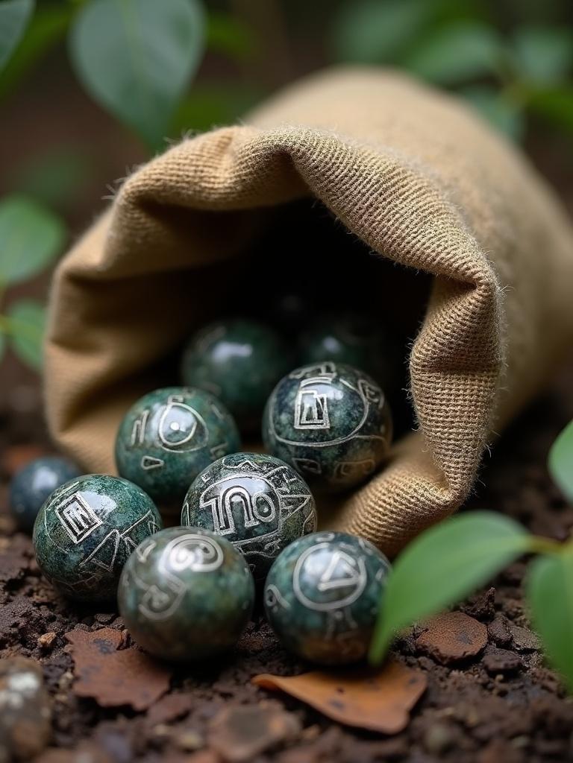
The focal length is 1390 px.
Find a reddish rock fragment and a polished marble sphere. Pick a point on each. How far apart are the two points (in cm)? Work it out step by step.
Reddish rock fragment: pixel (116, 670), depth ≈ 22.0 cm
Polished marble sphere: pixel (186, 594), depth ≈ 21.0 cm
Gap across the image ≈ 1.8 cm
Depth gap = 22.0 − 21.0 = 1.0 cm
Total distance = √(gap across the image² + depth gap²) = √(1.8² + 1.0²) = 2.1 cm
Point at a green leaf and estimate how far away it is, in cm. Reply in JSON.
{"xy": [445, 569], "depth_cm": 19.1}
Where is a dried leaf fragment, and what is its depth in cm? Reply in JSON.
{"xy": [356, 694], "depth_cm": 21.3}
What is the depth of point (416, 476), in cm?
24.3
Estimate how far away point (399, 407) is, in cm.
28.6
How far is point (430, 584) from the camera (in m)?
0.189
